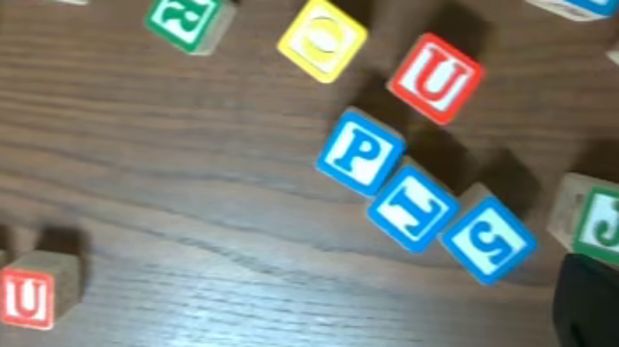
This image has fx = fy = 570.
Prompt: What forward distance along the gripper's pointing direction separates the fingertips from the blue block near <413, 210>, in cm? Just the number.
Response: 14.1

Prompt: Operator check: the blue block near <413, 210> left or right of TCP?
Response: right

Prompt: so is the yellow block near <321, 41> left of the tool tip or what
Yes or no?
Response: no

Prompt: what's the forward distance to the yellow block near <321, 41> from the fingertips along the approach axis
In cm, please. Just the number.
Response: 17.4

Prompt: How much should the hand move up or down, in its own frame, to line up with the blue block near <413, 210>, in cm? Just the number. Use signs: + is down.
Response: 7.5

